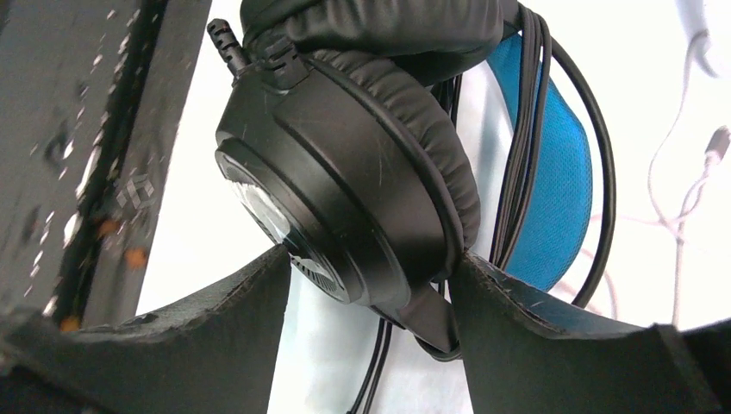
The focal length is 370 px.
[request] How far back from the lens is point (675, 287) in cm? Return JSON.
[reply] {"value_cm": 31.6}
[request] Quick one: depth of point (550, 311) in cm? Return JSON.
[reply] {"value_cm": 7.9}
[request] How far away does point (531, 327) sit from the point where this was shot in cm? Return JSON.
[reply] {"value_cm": 7.0}
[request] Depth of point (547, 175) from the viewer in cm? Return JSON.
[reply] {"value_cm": 20.0}
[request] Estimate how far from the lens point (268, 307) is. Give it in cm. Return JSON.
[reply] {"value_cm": 11.6}
